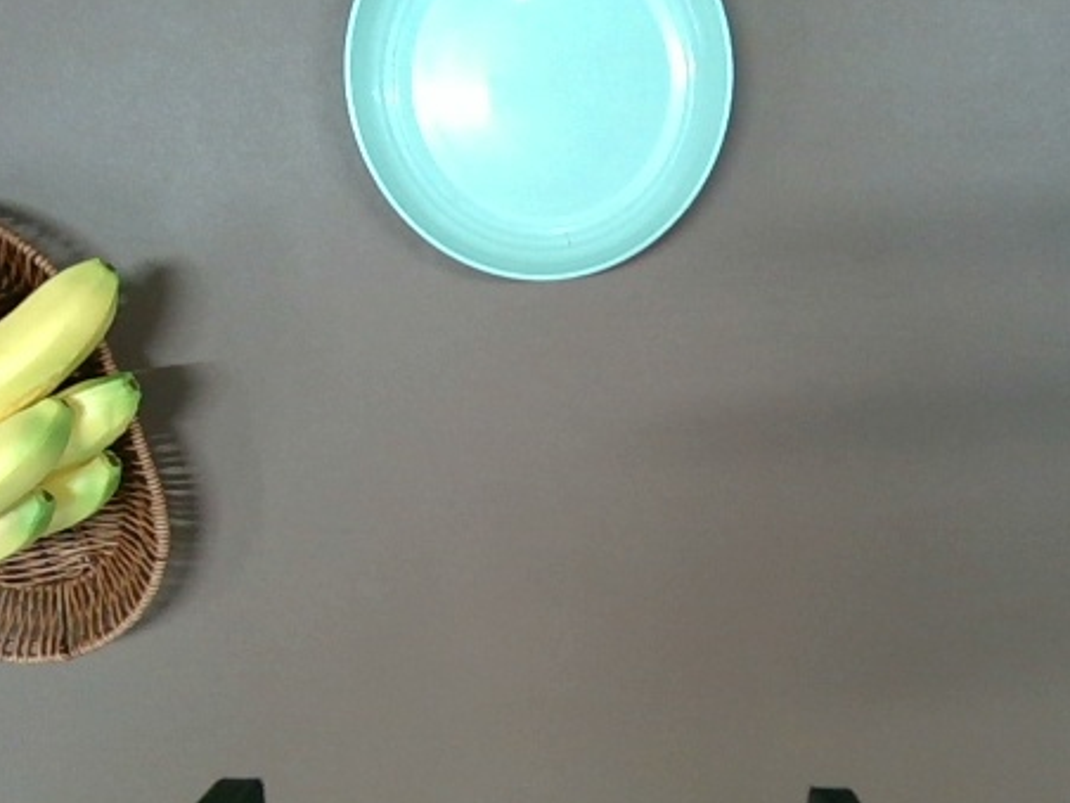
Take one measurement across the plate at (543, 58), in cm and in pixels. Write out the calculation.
Physical span ≈ 19.9 cm
Edge pixels: (346, 97), (730, 97)
Span in the image = 730 - 346 = 384 px
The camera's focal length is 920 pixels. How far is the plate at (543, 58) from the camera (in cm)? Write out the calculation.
Depth = focal length × physical span / span in the image = 920 × 19.9 / 384 = 47.7 cm
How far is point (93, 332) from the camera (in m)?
0.474
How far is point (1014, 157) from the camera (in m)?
0.507
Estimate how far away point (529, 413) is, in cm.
55.1
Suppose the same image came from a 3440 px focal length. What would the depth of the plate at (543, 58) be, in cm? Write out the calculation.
Depth = focal length × physical span / span in the image = 3440 × 19.9 / 384 = 178.3 cm
